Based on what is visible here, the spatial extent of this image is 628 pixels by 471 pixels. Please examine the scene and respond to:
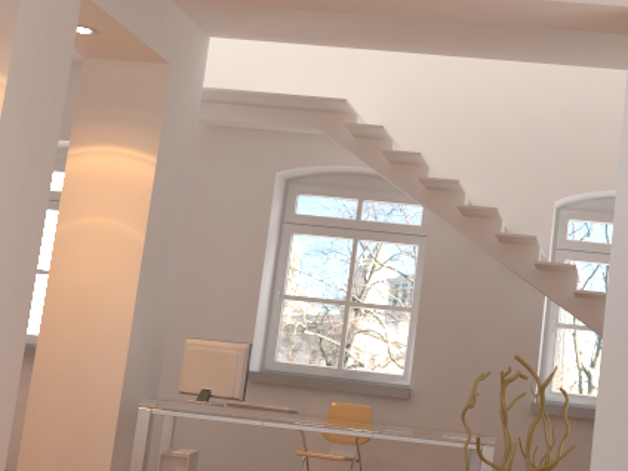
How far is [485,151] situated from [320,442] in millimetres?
2650

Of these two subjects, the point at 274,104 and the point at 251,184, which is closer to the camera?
the point at 274,104

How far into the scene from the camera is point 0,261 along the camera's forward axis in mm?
7046

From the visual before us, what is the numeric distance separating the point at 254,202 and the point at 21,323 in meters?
3.76

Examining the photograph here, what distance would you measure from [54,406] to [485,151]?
12.7 ft

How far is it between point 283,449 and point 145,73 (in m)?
3.25

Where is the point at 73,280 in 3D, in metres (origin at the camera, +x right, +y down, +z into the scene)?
(-1.59, 0.30, 9.06)

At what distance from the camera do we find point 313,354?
501 inches

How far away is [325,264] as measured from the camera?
12832 mm

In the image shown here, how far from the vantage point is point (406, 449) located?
1032cm

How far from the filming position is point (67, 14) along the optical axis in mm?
7489

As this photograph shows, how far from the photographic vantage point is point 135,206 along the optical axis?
356 inches

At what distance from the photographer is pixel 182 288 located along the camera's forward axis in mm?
10910

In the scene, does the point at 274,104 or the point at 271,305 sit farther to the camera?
the point at 271,305

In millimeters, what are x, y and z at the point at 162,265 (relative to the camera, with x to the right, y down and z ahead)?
(-1046, 208, 9370)

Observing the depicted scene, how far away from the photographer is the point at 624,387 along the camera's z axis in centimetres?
382

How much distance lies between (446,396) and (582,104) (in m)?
2.57

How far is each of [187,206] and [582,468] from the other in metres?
3.83

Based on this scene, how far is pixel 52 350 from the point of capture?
9026 millimetres

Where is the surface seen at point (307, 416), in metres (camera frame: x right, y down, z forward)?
(-0.03, 1.14, 8.35)
